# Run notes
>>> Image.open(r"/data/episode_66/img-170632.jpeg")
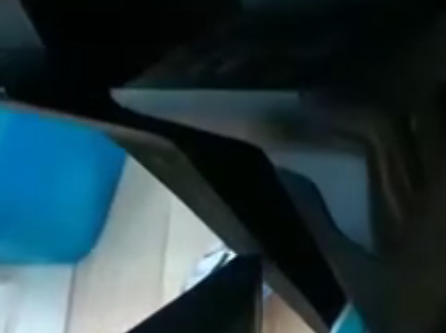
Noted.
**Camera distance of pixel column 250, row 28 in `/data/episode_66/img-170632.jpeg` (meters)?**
Around 0.069 meters.

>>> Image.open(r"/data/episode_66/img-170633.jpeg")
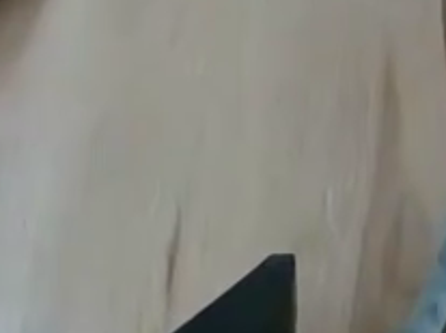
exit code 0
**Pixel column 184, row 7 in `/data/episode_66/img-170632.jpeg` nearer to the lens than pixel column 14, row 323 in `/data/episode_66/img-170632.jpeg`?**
Yes

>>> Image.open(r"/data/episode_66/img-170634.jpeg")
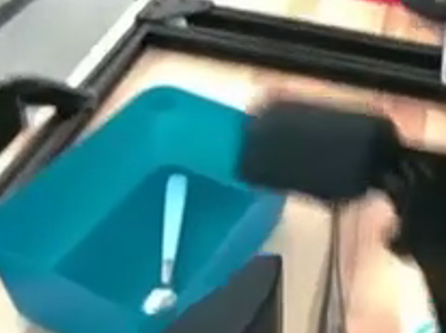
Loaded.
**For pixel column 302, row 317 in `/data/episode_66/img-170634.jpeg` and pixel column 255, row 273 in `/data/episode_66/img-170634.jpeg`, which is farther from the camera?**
The more distant is pixel column 302, row 317 in `/data/episode_66/img-170634.jpeg`.

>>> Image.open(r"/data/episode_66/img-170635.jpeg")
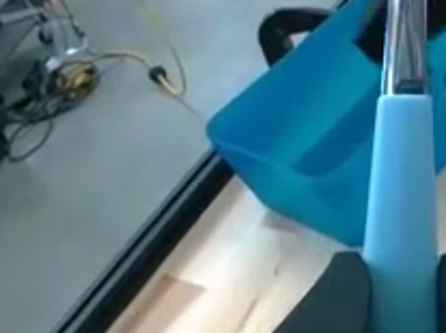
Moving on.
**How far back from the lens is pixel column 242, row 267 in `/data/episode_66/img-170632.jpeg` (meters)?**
Depth: 0.101 meters.

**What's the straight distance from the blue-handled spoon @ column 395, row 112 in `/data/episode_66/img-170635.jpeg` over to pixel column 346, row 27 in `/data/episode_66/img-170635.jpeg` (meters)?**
Looks like 0.418 meters.

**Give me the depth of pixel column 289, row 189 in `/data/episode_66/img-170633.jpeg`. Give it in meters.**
The depth is 0.125 meters.

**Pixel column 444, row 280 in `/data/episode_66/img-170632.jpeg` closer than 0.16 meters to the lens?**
Yes

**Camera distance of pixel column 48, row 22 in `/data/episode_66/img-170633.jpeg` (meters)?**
Depth: 0.167 meters.

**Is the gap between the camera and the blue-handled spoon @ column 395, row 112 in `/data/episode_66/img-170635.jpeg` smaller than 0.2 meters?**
Yes

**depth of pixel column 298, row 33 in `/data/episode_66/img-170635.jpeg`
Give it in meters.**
Around 0.608 meters.

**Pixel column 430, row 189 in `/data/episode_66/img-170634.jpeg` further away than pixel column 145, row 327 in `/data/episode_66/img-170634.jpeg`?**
No

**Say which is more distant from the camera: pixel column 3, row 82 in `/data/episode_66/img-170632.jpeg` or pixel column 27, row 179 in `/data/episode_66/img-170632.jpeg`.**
Pixel column 27, row 179 in `/data/episode_66/img-170632.jpeg` sits farther back.

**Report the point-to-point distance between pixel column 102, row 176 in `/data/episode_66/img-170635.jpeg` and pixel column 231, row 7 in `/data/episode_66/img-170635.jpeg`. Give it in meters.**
Around 0.975 meters, point to point.

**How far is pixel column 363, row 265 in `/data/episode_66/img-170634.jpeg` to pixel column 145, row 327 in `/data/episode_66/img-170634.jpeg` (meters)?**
Best guess: 0.169 meters.

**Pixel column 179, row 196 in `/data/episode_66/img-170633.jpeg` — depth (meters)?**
Roughly 0.134 meters from the viewpoint.

